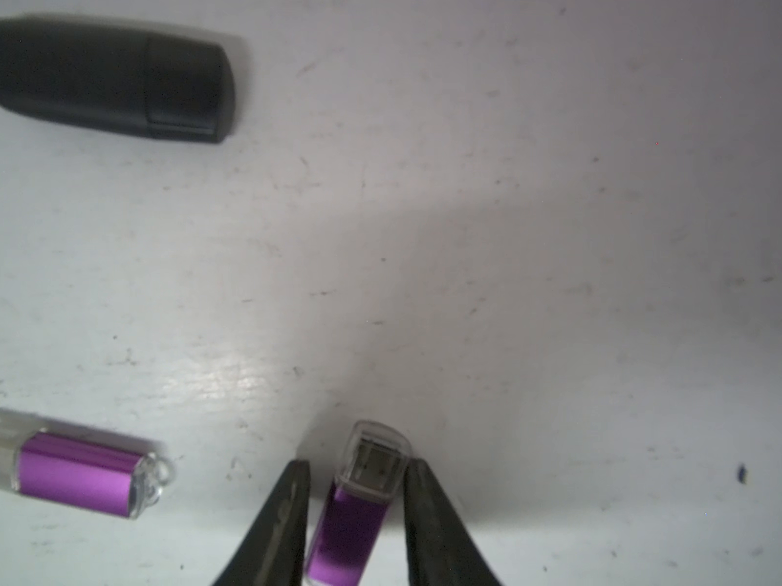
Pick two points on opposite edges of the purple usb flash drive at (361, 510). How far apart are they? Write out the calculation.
Actual size ≈ 1.6 cm
Edges: (327, 497), (383, 518)
Size in the image = sqrt((383 - 327)^2 + (518 - 497)^2) = 60 px
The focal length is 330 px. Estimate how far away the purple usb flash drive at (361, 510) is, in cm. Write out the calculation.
Distance = focal length * actual size / size in the image = 330 * 1.6 / 60 = 8.8 cm
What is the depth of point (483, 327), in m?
0.087
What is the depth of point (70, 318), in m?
0.087
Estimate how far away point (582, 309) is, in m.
0.085
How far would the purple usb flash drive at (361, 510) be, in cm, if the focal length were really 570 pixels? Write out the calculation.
Distance = focal length * actual size / size in the image = 570 * 1.6 / 60 = 15.2 cm
